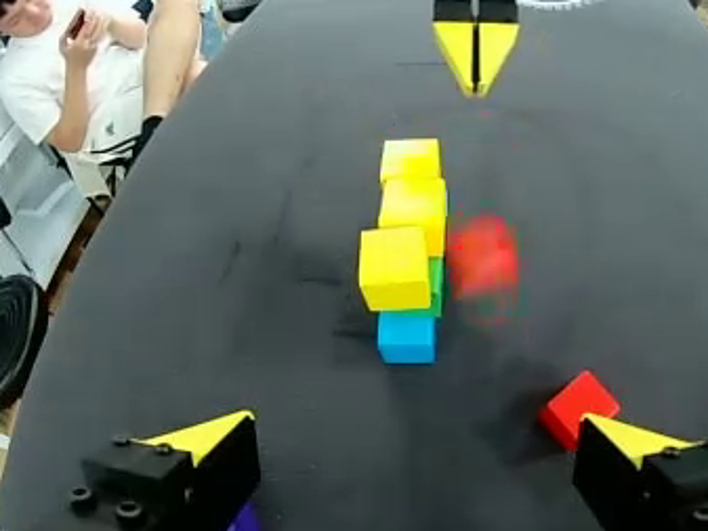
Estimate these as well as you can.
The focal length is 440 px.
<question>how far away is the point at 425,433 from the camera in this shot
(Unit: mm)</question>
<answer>242 millimetres.</answer>
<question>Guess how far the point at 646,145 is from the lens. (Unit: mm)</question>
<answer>317 millimetres.</answer>
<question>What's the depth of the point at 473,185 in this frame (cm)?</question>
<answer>33.0 centimetres.</answer>
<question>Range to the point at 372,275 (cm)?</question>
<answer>20.0 centimetres.</answer>
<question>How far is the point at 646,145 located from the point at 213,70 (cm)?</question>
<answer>51.3 centimetres.</answer>
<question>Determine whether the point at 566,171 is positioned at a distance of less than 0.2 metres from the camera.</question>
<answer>No.</answer>
